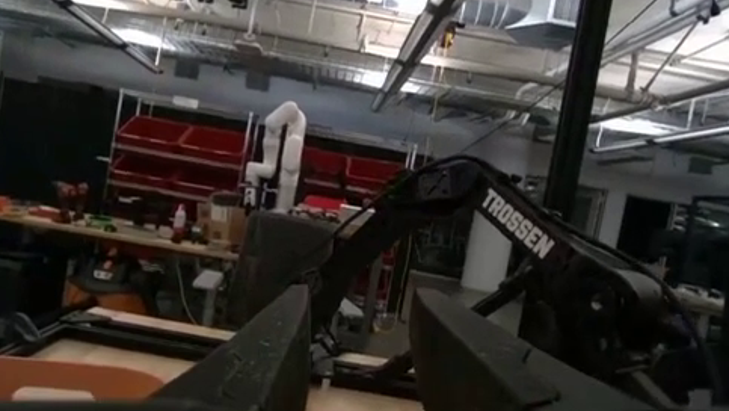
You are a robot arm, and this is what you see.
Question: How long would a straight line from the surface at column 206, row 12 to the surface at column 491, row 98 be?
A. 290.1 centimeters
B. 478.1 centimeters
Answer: A

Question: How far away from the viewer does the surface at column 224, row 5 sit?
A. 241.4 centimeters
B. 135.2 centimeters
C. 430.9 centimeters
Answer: C

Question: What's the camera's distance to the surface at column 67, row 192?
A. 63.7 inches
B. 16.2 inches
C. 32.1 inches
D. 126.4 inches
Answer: D

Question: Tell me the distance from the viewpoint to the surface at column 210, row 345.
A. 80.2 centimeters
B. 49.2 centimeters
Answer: A

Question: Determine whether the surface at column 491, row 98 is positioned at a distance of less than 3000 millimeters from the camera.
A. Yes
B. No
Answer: B

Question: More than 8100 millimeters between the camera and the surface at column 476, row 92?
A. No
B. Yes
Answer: A

